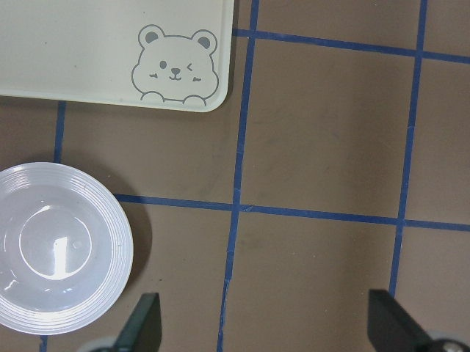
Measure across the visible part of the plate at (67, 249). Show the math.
True size ≈ 21.8 cm
Opposite edges: (66, 166), (66, 331)
Apparent size = 331 − 166 = 165 px
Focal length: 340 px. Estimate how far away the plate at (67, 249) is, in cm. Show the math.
Depth = focal length × true size / apparent size = 340 × 21.8 / 165 = 44.9 cm
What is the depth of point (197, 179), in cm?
47.1
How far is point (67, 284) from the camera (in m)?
0.463
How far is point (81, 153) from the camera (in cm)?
46.1
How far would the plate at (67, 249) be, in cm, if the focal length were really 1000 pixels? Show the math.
Depth = focal length × true size / apparent size = 1000 × 21.8 / 165 = 132.1 cm
